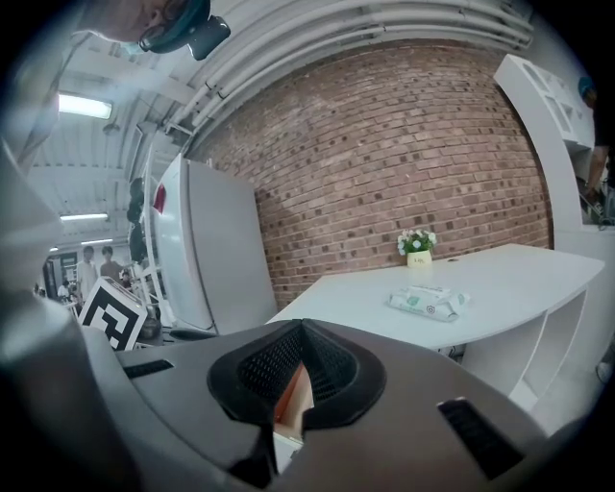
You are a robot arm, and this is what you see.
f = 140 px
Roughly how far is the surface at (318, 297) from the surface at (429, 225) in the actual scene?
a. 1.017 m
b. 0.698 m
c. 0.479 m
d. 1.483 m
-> b.
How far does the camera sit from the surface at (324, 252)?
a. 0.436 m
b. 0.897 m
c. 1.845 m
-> b.
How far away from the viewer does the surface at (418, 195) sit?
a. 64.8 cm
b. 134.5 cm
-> a.
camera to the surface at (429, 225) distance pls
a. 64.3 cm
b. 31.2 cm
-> a.
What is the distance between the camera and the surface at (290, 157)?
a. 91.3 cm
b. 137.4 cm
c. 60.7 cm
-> a.
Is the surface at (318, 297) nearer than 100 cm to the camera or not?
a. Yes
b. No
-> a.
